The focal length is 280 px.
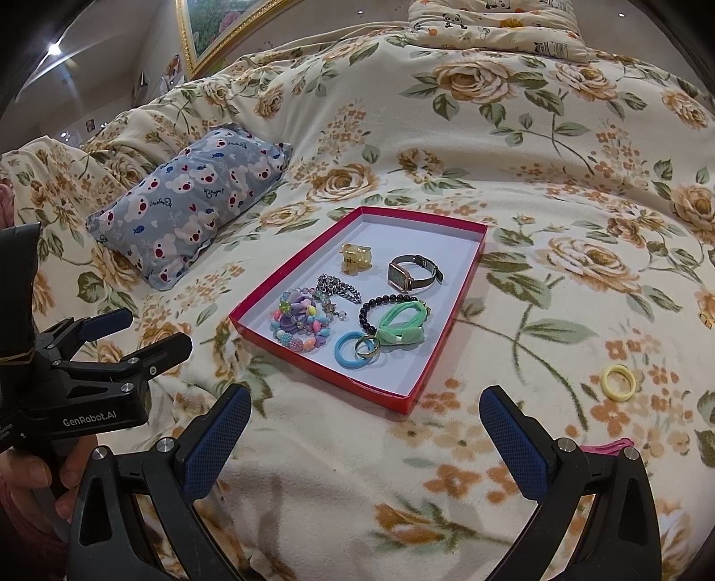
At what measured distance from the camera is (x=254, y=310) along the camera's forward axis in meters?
0.31

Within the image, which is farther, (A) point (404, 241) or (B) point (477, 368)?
(A) point (404, 241)

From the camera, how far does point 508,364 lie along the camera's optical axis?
207mm

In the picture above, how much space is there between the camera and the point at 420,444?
0.17m

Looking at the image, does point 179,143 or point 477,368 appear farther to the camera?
point 179,143

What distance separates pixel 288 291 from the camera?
0.34 meters

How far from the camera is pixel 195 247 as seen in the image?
0.57 m

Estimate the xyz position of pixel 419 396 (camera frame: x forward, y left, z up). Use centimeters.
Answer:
(20.6, -4.5, -7.1)

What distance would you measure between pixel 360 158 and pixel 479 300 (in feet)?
1.55

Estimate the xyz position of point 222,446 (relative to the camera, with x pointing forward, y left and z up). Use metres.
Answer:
(0.076, 0.047, -0.047)

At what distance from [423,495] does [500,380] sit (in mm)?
110

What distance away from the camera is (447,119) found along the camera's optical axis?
463 mm

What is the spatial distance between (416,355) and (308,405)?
0.10 m

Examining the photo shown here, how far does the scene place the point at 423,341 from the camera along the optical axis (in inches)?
9.90

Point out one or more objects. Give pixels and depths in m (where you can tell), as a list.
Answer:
- blue bear-print pillow (192,201): 0.536 m
- yellow hair tie (618,381)
- pink clip (607,447)
- red shallow box (267,293): 0.322 m
- gold ring (367,346)

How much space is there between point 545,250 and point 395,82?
0.49 meters

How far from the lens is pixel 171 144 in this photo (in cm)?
58.2

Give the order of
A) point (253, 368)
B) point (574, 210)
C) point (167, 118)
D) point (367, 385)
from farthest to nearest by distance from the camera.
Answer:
1. point (167, 118)
2. point (574, 210)
3. point (253, 368)
4. point (367, 385)
